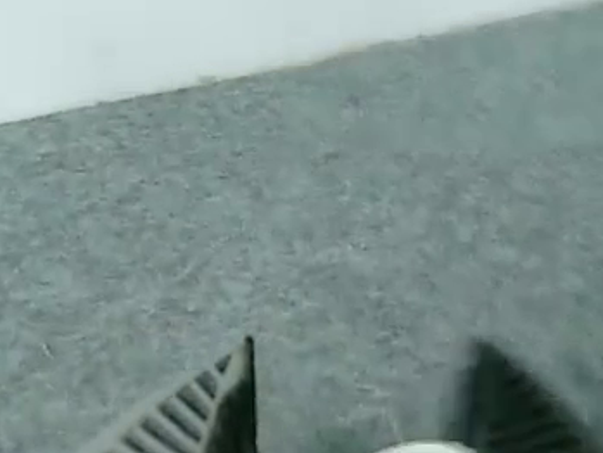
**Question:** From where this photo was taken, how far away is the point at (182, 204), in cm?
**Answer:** 38.1 cm.

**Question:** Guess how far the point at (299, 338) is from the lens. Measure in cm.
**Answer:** 33.1 cm.

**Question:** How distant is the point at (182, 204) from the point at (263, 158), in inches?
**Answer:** 2.0 in.

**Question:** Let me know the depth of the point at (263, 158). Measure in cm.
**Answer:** 40.4 cm.

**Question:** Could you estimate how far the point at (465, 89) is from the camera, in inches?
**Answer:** 17.4 in.

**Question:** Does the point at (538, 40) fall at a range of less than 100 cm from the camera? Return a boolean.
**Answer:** True

